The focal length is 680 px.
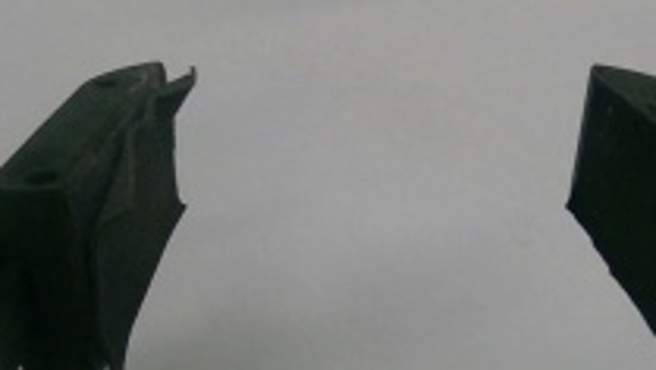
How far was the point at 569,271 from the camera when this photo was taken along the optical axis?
0.190 metres

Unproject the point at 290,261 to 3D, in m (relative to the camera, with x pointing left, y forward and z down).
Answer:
(0.010, 0.177, 0.020)

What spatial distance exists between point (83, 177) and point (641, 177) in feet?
0.239

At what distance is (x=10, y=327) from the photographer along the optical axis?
70mm

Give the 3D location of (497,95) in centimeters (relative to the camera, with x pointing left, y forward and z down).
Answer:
(-5.8, 23.2, -3.1)

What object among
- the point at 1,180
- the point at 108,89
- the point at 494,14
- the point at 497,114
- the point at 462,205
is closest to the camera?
the point at 1,180

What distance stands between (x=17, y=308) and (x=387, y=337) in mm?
110

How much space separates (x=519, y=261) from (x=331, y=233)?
0.053 metres

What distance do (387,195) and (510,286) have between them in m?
0.042

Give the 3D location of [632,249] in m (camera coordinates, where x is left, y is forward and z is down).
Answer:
(-0.043, 0.096, 0.009)

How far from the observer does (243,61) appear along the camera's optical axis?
0.221m

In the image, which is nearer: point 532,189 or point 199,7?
point 532,189

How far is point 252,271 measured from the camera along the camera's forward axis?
173 millimetres

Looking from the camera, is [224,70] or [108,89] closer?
[108,89]

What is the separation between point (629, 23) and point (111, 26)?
0.663 feet

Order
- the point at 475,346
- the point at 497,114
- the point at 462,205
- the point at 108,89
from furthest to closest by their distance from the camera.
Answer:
the point at 497,114 > the point at 462,205 > the point at 475,346 > the point at 108,89

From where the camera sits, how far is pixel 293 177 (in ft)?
0.639

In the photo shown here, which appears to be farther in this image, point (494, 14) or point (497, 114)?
point (494, 14)

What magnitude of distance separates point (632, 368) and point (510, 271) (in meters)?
0.039

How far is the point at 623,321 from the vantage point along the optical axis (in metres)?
0.182

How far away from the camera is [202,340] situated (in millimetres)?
160

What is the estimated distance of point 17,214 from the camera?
75 mm

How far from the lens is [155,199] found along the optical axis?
0.100m
